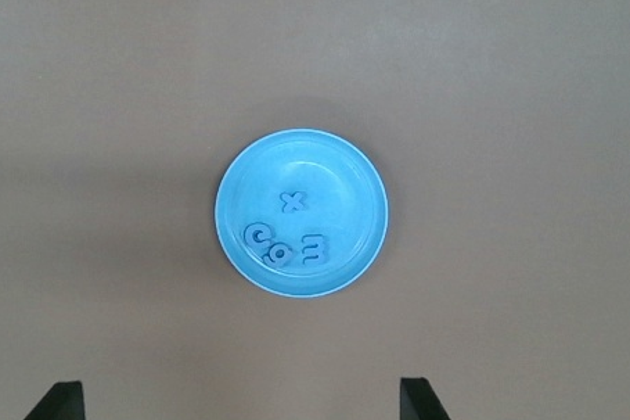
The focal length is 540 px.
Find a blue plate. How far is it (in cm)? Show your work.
Position in the image: (299, 201)
Endpoints: (215, 213), (387, 213)
Apparent span = 387 − 215 = 172 px
Real span ≈ 19.6 cm
Distance = focal length × real span ÷ apparent span = 540 × 19.6 ÷ 172 = 61.5 cm
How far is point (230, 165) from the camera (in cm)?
63.1
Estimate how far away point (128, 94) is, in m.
0.62
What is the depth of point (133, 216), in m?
0.65
